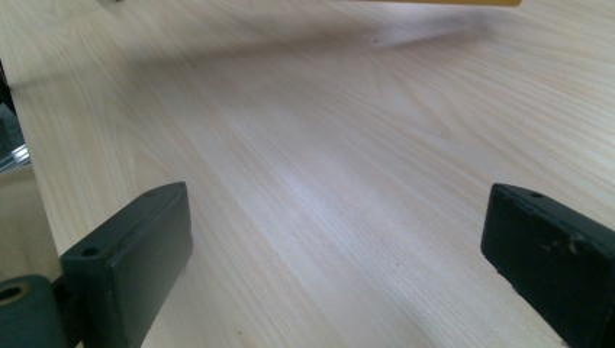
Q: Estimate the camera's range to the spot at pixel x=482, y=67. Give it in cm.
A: About 23.0 cm.
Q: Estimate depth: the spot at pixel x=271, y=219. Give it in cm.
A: About 18.6 cm.
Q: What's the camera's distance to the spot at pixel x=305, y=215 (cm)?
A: About 18.5 cm.
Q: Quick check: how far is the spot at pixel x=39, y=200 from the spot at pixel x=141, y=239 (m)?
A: About 0.335 m.
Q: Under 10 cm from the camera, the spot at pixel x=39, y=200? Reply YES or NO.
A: NO.
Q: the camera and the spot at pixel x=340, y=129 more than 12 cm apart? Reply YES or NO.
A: YES.
